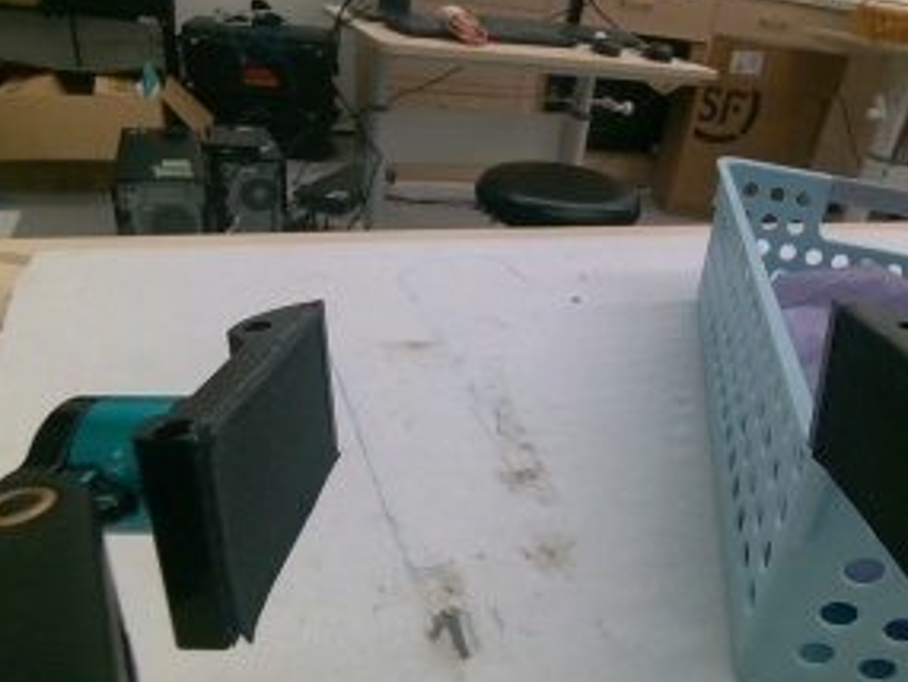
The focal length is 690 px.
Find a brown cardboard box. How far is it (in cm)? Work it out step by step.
Position in the image: (753, 116)
Edges: (677, 108), (810, 152)
Size in the image = sqrt((810 - 677)^2 + (152 - 108)^2) = 140 px
True size ≈ 55.1 cm
Depth = focal length * true size / size in the image = 690 * 55.1 / 140 = 271.6 cm
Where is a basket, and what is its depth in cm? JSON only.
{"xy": [890, 23], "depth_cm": 205.7}
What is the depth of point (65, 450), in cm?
7.4
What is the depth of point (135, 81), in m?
2.269
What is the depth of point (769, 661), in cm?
18.0
